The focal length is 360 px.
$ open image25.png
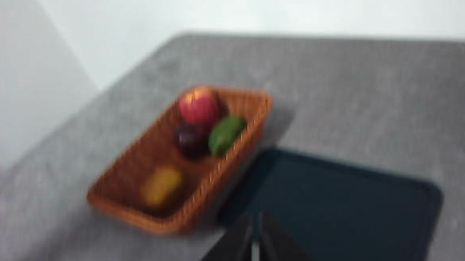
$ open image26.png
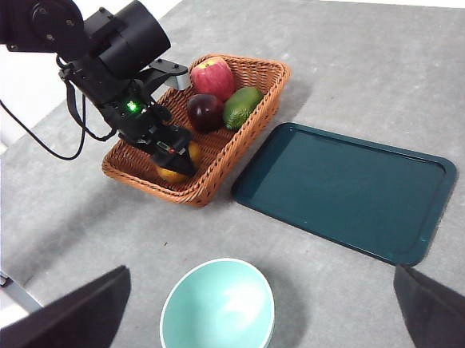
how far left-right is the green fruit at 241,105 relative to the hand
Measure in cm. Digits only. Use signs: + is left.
3.1
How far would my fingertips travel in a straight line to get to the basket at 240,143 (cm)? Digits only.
39.6
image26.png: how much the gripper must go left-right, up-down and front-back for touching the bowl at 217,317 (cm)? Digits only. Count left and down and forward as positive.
[5.1, 21.2, 22.5]
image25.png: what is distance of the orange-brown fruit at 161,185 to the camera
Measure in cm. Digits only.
52.5
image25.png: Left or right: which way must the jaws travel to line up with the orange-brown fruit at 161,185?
left
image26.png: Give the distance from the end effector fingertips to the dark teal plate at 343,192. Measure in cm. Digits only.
36.5
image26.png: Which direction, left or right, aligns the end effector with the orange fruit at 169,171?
left
